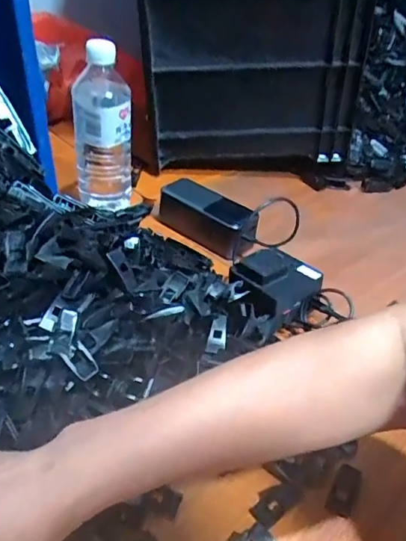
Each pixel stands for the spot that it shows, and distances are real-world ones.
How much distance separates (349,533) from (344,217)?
46.7 cm

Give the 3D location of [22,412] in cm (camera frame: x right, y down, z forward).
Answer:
(-13.9, 11.0, 37.4)

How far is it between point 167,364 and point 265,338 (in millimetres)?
99

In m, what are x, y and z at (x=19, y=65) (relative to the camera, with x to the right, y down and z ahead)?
(-0.185, -0.207, 0.497)

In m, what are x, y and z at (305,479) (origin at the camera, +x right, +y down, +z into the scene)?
(0.081, 0.165, 0.378)

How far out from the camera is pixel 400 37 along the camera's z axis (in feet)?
3.95

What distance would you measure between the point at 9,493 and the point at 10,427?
4.41 inches

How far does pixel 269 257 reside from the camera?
0.52 meters

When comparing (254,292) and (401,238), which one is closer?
(254,292)

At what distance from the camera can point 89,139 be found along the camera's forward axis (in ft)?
1.99

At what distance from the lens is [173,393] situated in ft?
0.99

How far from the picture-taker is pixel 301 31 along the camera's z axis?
79.8 cm

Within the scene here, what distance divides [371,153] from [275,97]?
0.701 feet

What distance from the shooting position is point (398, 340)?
0.927ft

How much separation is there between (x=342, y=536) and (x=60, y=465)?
215 mm

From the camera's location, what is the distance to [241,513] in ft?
1.18

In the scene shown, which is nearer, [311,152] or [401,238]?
[401,238]

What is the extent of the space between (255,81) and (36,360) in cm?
53.8

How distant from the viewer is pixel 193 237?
637 mm

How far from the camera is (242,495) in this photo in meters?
0.37

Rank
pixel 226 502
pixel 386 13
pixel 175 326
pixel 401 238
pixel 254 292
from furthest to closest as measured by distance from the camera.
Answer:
pixel 386 13 → pixel 401 238 → pixel 254 292 → pixel 175 326 → pixel 226 502

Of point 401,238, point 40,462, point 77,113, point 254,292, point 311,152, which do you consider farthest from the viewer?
point 311,152

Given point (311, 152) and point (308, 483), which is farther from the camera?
point (311, 152)
